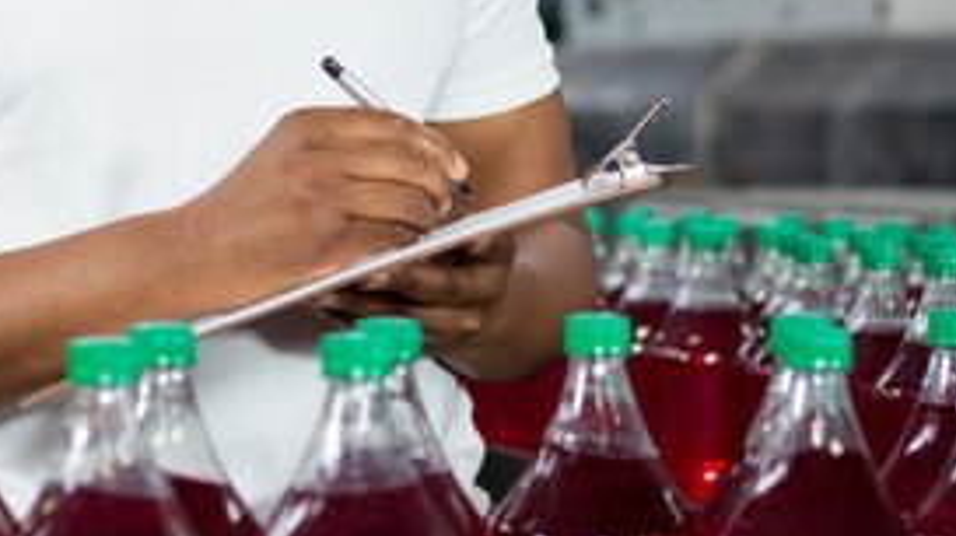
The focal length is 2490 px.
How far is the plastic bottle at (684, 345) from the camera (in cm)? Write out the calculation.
Edges: (693, 216), (698, 509)
True size ~ 24.2 cm
Size in the image = sqrt((698 - 693)**2 + (509 - 216)**2) = 293 px
Depth = focal length * true size / size in the image = 2490 * 24.2 / 293 = 205.7 cm
